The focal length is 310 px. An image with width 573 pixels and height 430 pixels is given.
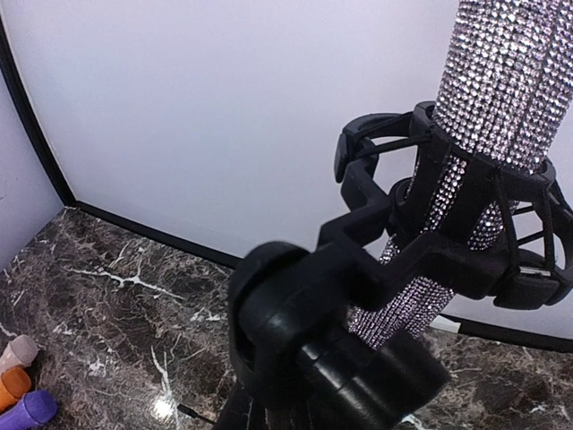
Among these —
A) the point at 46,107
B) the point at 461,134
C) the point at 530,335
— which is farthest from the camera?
the point at 46,107

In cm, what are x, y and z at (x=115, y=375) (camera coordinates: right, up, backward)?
(-22.3, -21.8, -33.9)

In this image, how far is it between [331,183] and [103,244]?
1.495 ft

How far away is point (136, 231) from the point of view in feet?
1.86

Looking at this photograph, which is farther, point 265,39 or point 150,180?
point 150,180

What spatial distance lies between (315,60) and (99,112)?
0.36 m

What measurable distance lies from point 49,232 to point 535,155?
2.584 feet

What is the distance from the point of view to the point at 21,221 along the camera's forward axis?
0.57 metres

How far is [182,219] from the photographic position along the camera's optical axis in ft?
1.66

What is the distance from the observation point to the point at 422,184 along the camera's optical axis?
3.59 inches

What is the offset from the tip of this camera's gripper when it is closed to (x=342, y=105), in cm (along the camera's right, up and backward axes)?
(5.9, 15.5, -17.6)

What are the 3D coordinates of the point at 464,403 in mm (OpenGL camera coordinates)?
(227, -229, -278)

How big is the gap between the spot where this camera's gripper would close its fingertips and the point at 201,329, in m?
0.34

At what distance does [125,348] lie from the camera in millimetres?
371

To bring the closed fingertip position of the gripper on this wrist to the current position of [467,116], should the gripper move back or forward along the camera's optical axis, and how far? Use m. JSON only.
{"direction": "back", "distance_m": 0.021}

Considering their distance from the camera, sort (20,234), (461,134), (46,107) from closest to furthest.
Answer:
(461,134)
(46,107)
(20,234)

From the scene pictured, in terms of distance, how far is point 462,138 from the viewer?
0.252 feet

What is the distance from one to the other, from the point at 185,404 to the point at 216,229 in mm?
424

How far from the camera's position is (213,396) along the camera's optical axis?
321 millimetres

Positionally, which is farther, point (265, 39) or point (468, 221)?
point (265, 39)

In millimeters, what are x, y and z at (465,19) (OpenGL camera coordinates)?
(52, 55, -63)

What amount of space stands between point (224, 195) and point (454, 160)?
0.36 m

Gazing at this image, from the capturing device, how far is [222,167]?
386 millimetres

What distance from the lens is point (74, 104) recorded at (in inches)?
17.13

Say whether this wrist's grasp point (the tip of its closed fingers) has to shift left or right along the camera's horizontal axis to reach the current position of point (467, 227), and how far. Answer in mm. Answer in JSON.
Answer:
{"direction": "right", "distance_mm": 59}

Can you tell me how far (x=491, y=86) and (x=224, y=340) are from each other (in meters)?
0.40
